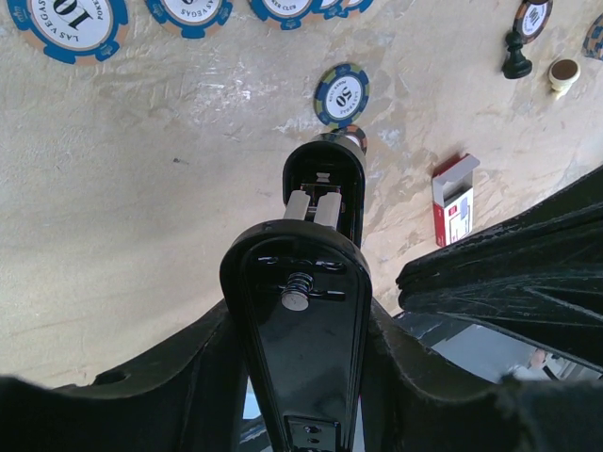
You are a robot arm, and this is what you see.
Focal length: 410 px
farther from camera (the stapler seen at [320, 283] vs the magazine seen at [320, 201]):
The magazine
